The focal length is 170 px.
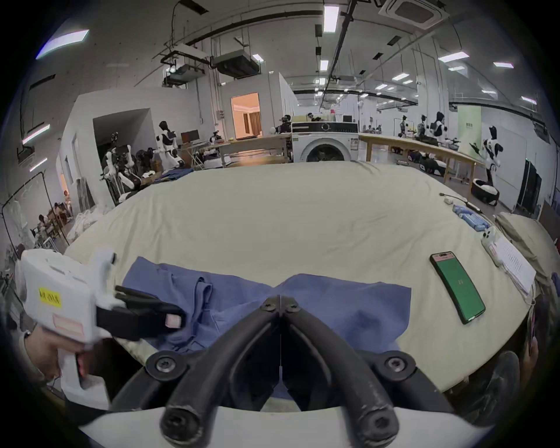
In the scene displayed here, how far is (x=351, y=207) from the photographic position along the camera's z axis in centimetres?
43.8

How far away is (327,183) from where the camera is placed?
2.039ft

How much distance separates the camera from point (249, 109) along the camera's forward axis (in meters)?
5.317

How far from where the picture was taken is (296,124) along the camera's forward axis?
1.251m

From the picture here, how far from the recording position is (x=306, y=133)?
1.267 m

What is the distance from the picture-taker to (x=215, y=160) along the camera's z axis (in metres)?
3.657

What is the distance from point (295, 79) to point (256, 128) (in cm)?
301.6

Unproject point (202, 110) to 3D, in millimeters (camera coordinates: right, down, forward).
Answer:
(-2862, -4197, 4728)

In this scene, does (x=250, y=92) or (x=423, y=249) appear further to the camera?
(x=250, y=92)

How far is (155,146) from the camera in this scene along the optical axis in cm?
364.8

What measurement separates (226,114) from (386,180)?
677.8cm

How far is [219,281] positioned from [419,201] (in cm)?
63.5

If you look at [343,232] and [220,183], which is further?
[220,183]

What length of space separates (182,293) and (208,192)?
535 millimetres

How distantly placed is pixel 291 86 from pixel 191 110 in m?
4.292

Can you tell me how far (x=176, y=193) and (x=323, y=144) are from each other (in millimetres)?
1202

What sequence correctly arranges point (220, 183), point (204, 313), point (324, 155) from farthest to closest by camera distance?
point (324, 155)
point (220, 183)
point (204, 313)

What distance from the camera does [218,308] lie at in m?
0.209

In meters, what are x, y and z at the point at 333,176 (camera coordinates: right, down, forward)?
(0.240, -0.216, 0.701)

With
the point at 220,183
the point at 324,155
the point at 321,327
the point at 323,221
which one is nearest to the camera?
the point at 321,327

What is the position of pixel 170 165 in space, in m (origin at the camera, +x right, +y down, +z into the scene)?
(-2.655, -1.422, 3.294)

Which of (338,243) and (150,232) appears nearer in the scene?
(338,243)

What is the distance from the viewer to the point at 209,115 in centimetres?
485.2
